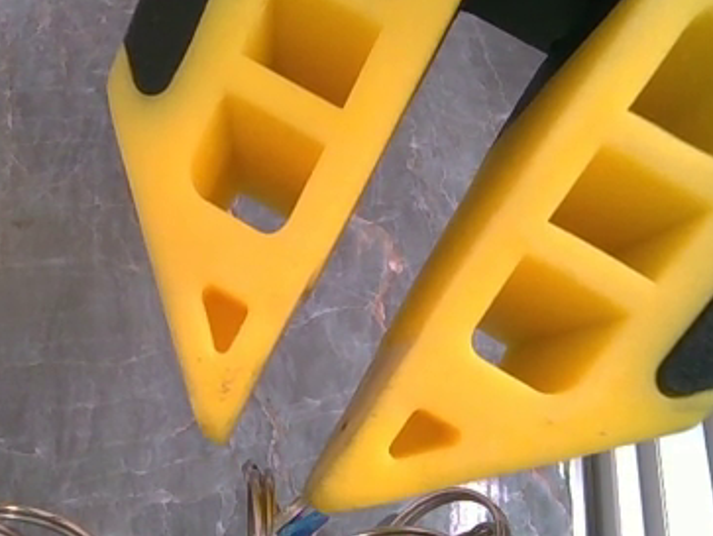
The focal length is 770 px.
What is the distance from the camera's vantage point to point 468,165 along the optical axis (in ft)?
1.232

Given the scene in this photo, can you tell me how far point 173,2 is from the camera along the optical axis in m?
0.071

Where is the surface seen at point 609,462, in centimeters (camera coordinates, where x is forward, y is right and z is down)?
(30.6, 9.6, 7.5)

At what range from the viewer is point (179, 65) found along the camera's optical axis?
0.072 meters

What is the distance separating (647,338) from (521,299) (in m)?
0.013

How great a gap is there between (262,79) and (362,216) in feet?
0.893

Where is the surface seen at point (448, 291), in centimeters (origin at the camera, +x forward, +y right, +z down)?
(7.3, 0.8, 0.2)

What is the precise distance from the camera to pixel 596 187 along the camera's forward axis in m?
0.076

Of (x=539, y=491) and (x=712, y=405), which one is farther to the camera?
(x=539, y=491)

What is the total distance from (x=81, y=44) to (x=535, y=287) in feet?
1.116

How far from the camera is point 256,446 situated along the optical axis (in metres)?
0.271

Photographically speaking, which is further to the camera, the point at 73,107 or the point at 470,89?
the point at 470,89

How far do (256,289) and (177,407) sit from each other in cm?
21.1

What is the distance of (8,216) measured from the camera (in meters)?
0.298

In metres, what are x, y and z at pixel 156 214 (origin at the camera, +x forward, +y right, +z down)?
(0.074, -0.019, -0.005)

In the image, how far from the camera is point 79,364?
27.1 cm

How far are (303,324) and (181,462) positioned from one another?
7.4 centimetres

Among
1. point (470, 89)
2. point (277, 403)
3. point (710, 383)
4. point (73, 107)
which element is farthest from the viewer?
point (470, 89)

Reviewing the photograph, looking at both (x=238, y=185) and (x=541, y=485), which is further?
(x=541, y=485)

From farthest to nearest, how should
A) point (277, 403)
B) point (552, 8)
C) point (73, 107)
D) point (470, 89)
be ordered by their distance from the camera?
1. point (470, 89)
2. point (73, 107)
3. point (277, 403)
4. point (552, 8)

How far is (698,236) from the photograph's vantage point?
0.071m

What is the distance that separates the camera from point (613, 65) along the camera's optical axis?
69 mm
